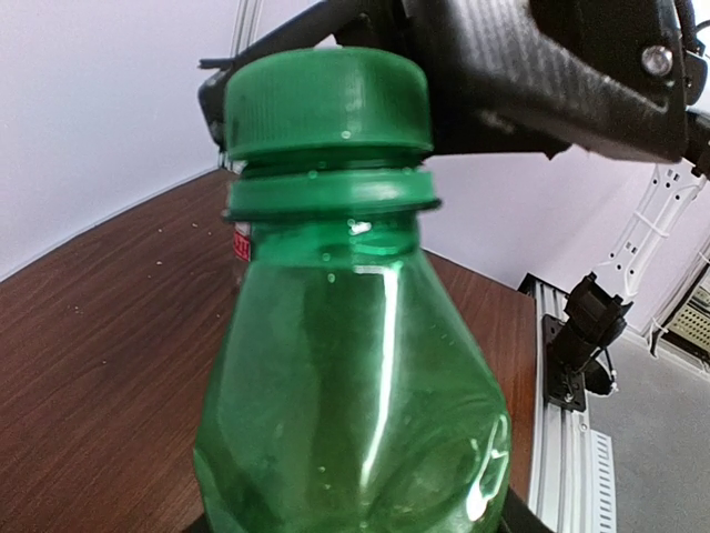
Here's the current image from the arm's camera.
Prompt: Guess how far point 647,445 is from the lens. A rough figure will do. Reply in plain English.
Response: It's 401 mm away.

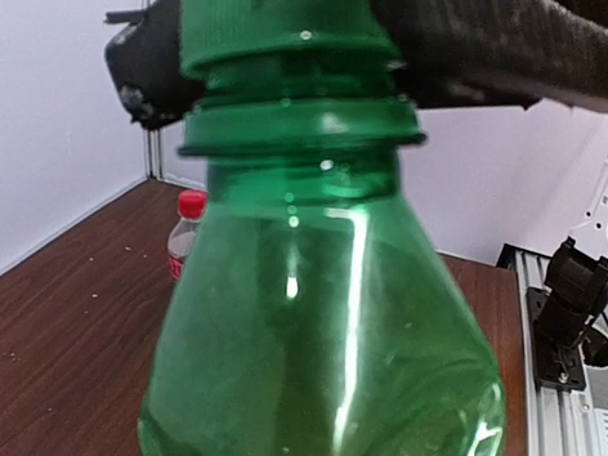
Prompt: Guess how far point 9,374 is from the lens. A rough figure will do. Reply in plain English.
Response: It's 386 mm away.

